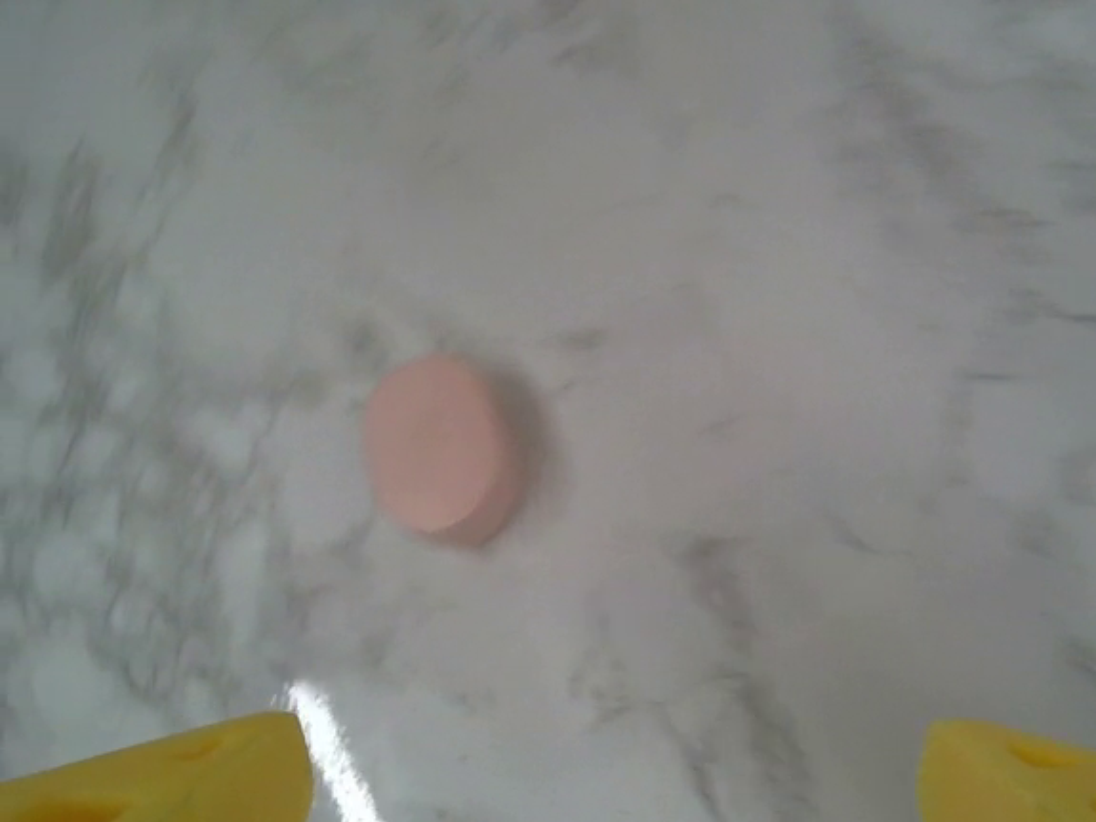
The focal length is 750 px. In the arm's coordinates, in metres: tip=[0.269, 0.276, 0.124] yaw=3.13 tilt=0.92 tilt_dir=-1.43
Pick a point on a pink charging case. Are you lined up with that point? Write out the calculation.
Pink charging case: at (443, 447)
Where the gripper would land if it went straight down: (699, 790)
Offset right in the picture ~ -0.068 m
Offset up in the picture ~ 0.091 m
Picture right, in the arm's axes = (cos(yaw), sin(yaw)) = (cos(3.13), sin(3.13)) = (-1.000, 0.012)
Picture up, in the arm's axes = (-sin(yaw), cos(yaw)) = (-0.012, -1.000)
Move = offset right * picture right + offset up * picture up = -0.068 * (-1.000, 0.012) + 0.091 * (-0.012, -1.000) = (0.067, -0.092) m
Goal = tip + move = (0.269, 0.276) + (0.067, -0.092) = (0.336, 0.184) m
Length of the move = sqrt(0.067**2 + (-0.092)**2) = 0.114 m
Lined up (within 0.02 m)? 0.114 >= 0.02, so no
